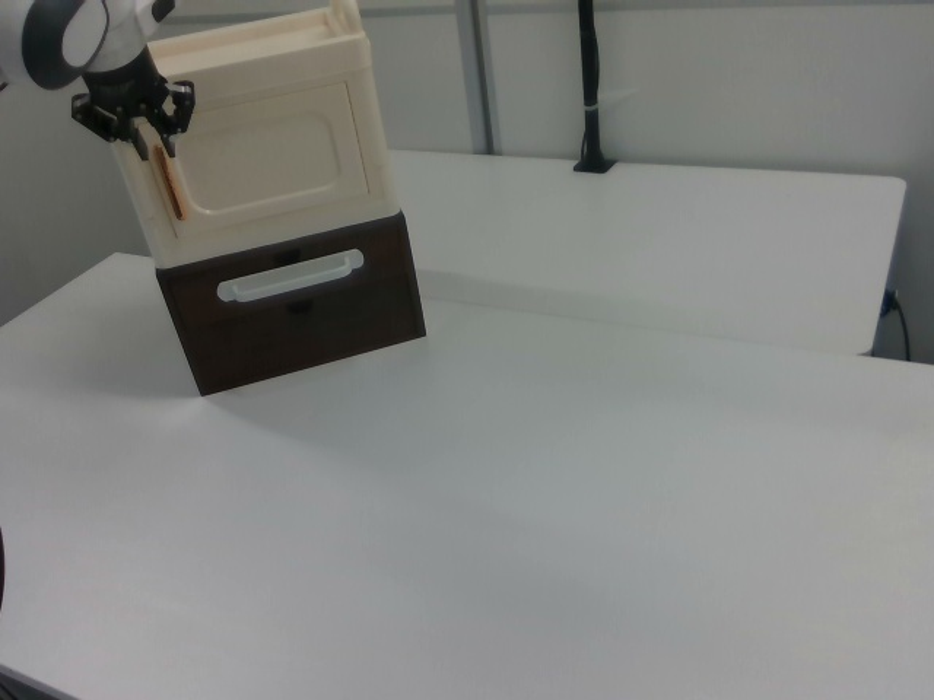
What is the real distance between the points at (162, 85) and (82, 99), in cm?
9.0
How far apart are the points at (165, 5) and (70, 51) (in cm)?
17.4
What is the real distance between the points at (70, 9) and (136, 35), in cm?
13.1
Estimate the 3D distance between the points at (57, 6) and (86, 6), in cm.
2.8
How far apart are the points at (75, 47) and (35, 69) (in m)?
0.039
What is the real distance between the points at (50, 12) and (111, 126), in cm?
28.5
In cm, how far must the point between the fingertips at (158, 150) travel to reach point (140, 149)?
2.6
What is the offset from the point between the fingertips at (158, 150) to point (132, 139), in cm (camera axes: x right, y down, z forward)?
-1.5, -0.4, -4.5
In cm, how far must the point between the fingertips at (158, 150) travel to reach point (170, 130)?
5.2
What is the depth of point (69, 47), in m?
0.768
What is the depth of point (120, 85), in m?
0.923
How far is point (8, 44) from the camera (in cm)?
74.4
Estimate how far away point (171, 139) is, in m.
1.052
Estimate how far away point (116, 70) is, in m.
0.910
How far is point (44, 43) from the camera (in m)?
0.750
